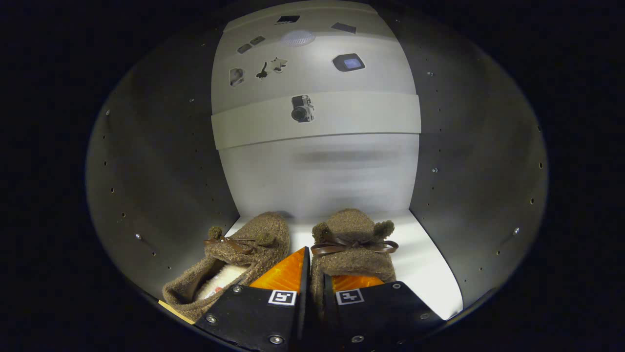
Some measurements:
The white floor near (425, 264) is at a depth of 144 millimeters.
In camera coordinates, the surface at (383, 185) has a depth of 243 millimeters.
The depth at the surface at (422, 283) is 116 millimeters.
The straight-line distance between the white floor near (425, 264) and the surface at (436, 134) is 196 millimeters.
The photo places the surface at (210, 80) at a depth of 178 millimeters.
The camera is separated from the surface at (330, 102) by 195 millimeters.
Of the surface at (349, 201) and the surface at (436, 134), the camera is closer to the surface at (436, 134).
